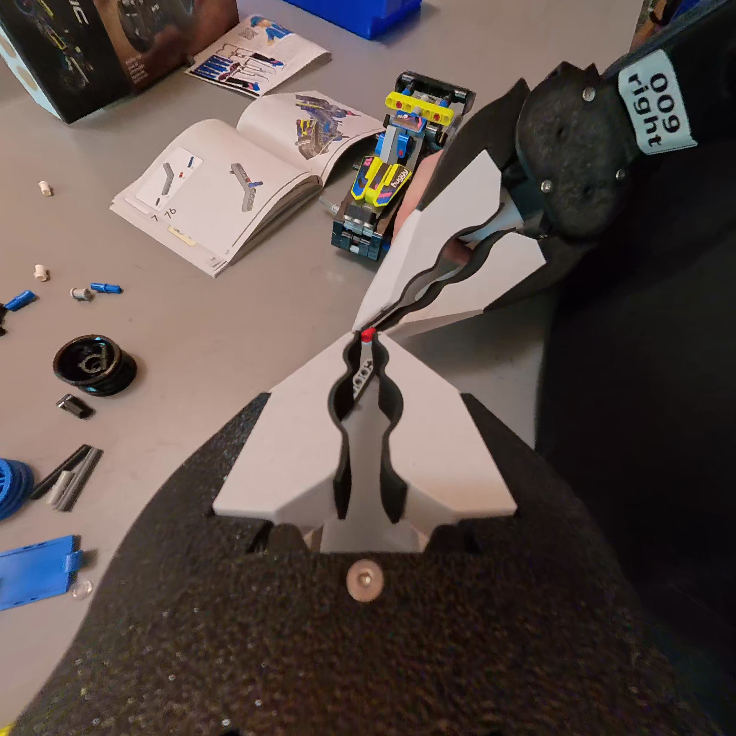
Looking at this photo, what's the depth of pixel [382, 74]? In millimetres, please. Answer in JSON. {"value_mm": 388}
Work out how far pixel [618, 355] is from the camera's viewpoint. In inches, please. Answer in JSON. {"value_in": 7}
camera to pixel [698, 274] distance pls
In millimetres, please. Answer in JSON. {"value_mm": 157}
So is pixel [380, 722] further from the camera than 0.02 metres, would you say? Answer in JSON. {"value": true}
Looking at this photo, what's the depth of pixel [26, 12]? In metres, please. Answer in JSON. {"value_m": 0.21}
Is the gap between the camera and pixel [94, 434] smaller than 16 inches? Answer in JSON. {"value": true}
